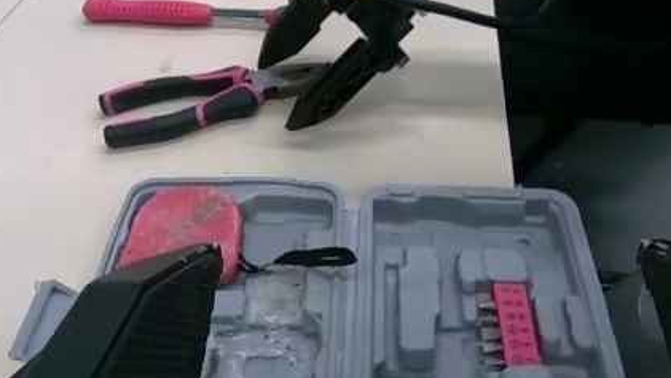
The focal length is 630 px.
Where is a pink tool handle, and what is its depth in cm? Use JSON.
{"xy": [101, 8], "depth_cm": 49.1}
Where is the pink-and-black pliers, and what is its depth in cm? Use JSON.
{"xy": [235, 91], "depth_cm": 41.3}
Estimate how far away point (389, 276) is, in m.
0.317
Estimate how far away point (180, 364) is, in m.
0.084
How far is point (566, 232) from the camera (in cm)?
33.1
